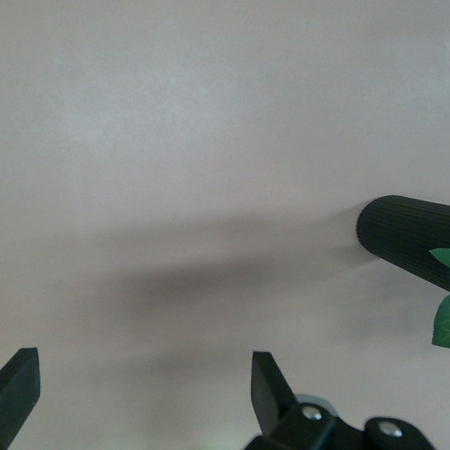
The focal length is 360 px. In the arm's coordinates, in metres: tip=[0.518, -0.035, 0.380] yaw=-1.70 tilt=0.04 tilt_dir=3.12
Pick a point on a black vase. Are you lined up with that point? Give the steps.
Black vase: pixel (398, 229)
Spot straight below the gripper: (161, 226)
Offset right in the picture ≈ 0.291 m
Offset up in the picture ≈ 0.010 m
Picture right, in the arm's axes = (cos(yaw), sin(yaw)) = (cos(-1.70), sin(-1.70)) = (-0.129, -0.992)
Picture up, in the arm's axes = (-sin(yaw), cos(yaw)) = (0.992, -0.129)
Move = offset right × picture right + offset up × picture up = 0.291 × (-0.129, -0.992) + 0.010 × (0.992, -0.129) = (-0.028, -0.290) m
Target = tip + move = (0.518, -0.035) + (-0.028, -0.290) = (0.490, -0.325) m
Distance to move = √((-0.028)² + (-0.290)²) = 0.291 m
Lined up (within 0.02 m)? 0.291 ≥ 0.02, so no
